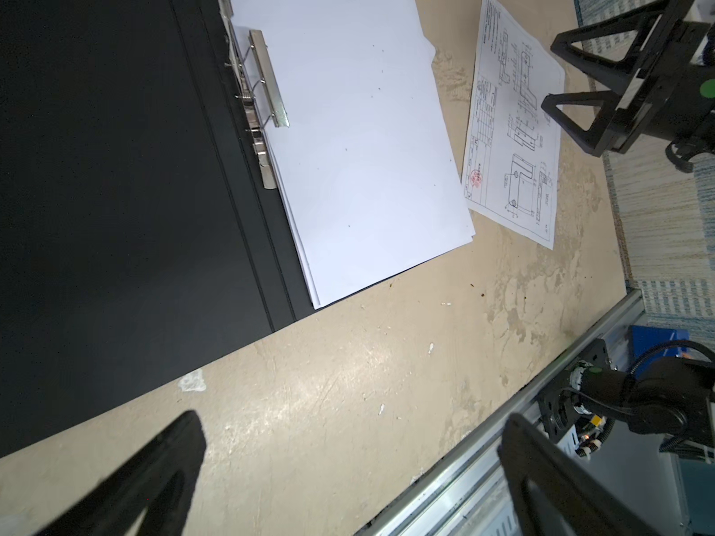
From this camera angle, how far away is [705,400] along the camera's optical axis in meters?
0.321

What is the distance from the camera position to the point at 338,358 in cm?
27.0

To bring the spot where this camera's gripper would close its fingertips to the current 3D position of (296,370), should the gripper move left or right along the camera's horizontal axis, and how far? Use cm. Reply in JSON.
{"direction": "left", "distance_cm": 5.1}

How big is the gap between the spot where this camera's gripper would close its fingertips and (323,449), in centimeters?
19.3

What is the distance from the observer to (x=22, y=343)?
0.554 feet

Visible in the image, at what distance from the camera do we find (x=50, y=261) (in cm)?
17.5

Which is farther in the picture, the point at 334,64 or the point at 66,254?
the point at 334,64

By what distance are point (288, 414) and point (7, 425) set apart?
6.29 inches

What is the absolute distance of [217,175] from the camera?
0.221 metres

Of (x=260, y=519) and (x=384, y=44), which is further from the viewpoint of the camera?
(x=384, y=44)

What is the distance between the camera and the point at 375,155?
29.2 centimetres

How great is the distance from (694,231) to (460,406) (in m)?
0.551

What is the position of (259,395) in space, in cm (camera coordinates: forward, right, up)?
(23.6, -7.6, -9.3)

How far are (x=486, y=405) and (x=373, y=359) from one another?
177mm

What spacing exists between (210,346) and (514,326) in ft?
1.198

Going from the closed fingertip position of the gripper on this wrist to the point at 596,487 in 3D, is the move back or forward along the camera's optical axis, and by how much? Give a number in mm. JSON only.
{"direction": "back", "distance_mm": 31}

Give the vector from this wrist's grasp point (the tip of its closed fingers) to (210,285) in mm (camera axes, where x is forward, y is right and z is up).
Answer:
(121, -106, 37)

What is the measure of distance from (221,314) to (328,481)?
16.4 cm

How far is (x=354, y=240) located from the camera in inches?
10.93

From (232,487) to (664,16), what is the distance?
476mm

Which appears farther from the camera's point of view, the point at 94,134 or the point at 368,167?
the point at 368,167

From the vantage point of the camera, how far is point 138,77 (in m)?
0.198

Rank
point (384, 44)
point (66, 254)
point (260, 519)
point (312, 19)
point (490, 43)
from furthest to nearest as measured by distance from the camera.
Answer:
point (490, 43) → point (384, 44) → point (312, 19) → point (260, 519) → point (66, 254)

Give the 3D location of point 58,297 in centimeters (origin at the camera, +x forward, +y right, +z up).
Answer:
(17.7, -17.5, -1.6)

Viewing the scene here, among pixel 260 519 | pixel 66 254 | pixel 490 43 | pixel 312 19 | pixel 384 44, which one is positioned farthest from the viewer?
pixel 490 43

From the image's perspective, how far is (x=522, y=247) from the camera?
41.5cm

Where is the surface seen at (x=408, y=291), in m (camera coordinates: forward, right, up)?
(0.312, 0.053, -0.022)
